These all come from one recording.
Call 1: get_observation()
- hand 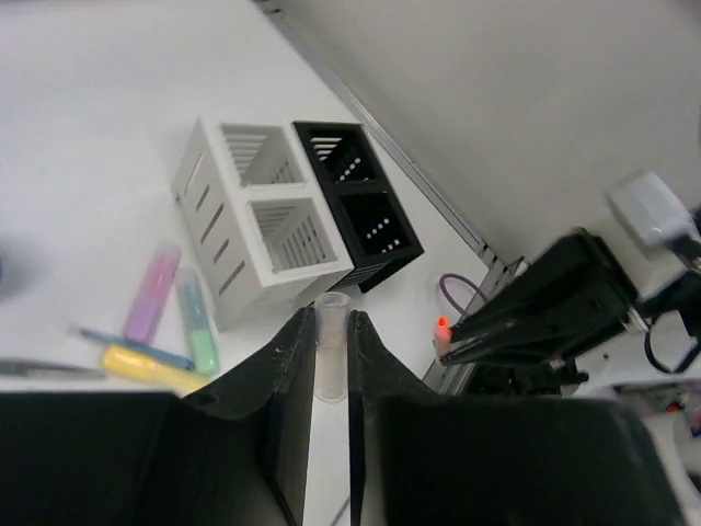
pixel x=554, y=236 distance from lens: 81.4 centimetres
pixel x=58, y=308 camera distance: 40.7 centimetres
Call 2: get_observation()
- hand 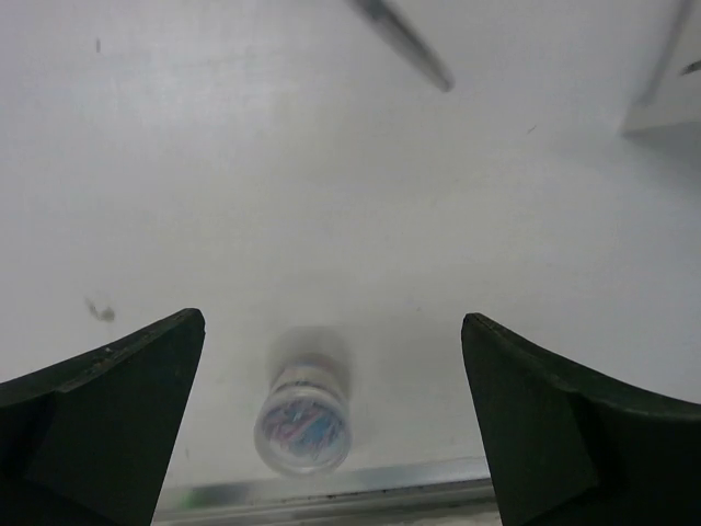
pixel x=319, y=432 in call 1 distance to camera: 48.4 centimetres
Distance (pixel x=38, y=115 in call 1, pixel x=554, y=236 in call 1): 82.6 centimetres
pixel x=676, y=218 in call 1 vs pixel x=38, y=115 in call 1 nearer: pixel x=676, y=218 in call 1
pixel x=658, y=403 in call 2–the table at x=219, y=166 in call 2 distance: 26.1 centimetres
